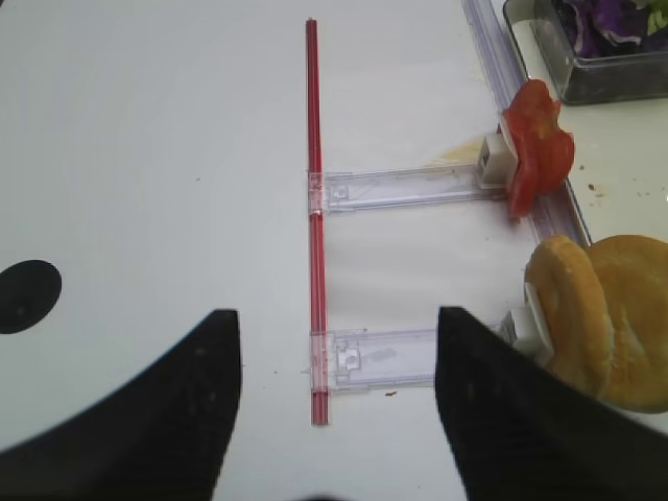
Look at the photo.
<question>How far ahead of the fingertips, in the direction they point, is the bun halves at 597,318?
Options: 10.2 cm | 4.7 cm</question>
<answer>10.2 cm</answer>
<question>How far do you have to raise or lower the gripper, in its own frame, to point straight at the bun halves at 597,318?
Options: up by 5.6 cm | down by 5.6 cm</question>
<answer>down by 5.6 cm</answer>
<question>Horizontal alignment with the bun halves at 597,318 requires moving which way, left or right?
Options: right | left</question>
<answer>right</answer>
